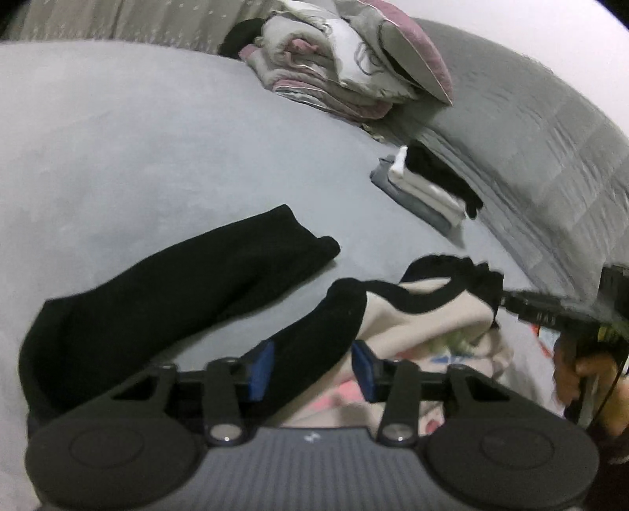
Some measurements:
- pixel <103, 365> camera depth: 5 inches.
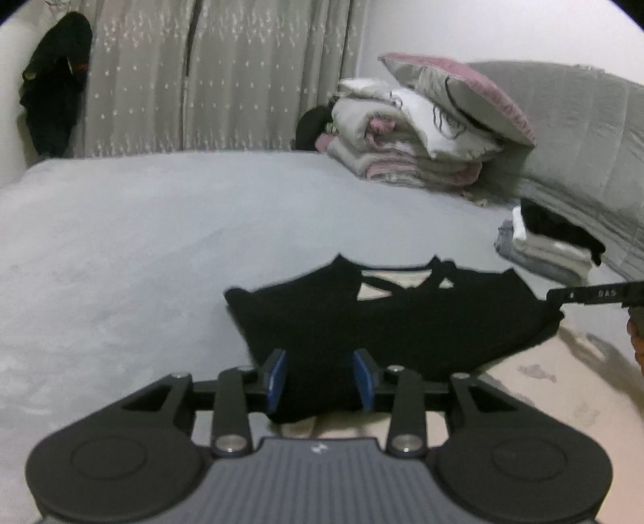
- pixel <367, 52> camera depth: 72 inches.
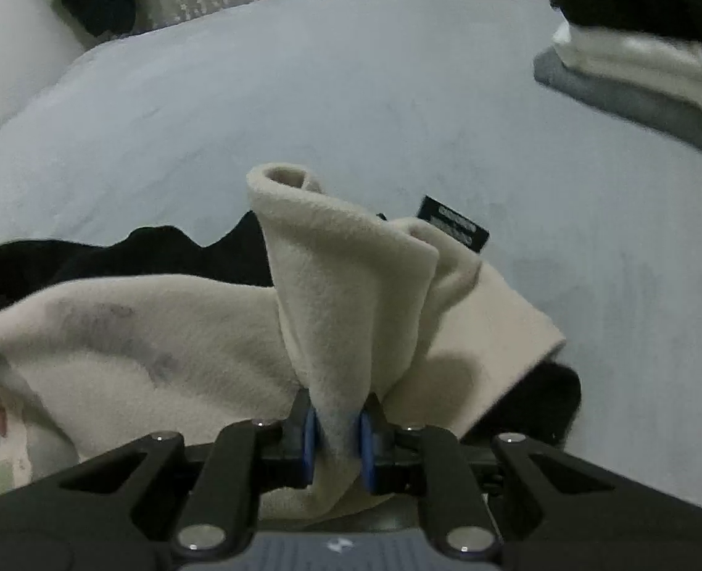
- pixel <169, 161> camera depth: 16 inches.
